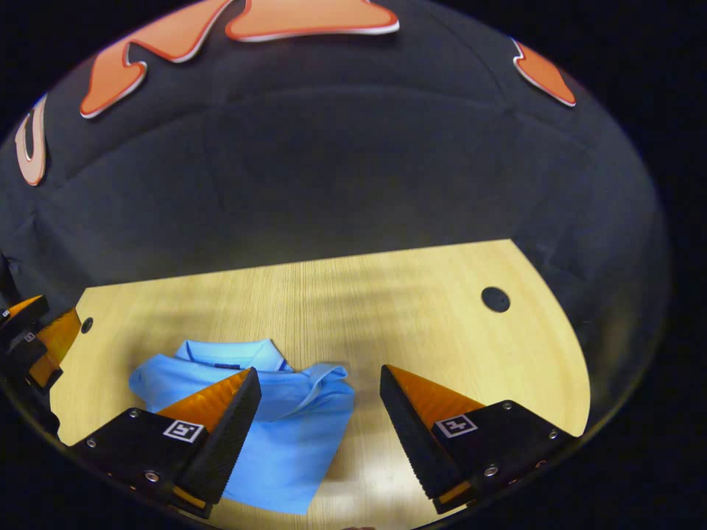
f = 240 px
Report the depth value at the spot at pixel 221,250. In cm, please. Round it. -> Approximately 33 cm.
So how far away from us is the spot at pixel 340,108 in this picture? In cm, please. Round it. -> Approximately 18 cm.
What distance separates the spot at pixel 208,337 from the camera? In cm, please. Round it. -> Approximately 29 cm.
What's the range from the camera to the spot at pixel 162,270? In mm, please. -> Approximately 347 mm.
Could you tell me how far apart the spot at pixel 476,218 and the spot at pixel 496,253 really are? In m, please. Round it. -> Approximately 0.11 m.
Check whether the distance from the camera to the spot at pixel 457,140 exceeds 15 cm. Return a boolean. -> True
